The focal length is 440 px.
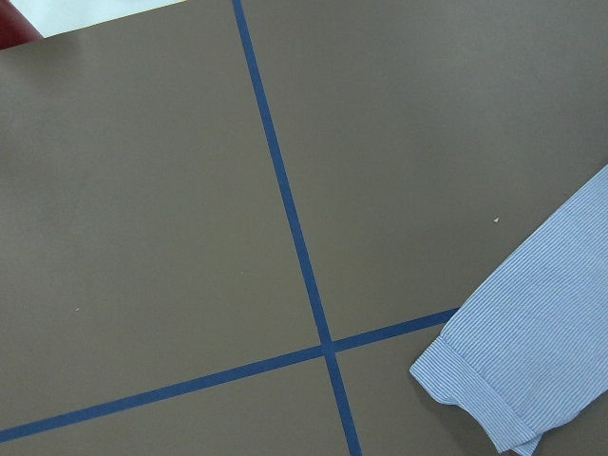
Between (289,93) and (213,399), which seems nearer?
(213,399)

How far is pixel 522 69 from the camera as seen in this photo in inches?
17.84

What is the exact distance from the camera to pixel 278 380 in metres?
0.393

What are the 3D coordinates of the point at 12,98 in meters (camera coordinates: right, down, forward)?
(-0.313, -0.142, 0.471)

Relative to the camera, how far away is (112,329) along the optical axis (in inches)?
16.13

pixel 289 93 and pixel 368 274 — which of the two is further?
pixel 289 93

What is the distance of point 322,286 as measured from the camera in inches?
16.18

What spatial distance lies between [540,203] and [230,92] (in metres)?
0.327

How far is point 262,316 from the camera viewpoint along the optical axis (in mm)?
407

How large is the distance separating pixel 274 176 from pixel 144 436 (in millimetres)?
264

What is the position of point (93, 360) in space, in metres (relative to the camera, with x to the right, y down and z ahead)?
(-0.193, 0.119, 0.404)

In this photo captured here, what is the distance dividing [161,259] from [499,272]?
31.7 cm

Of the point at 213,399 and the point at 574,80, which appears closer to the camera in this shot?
the point at 213,399

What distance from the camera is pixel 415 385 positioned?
388 mm

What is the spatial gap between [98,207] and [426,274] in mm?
325

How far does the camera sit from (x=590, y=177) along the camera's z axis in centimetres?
42.5

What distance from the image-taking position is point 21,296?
1.378 feet

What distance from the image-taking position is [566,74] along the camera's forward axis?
45.0cm

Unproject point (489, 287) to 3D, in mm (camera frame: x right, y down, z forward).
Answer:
(169, 52, 402)

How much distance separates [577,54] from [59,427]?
619mm

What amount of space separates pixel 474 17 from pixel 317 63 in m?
0.175
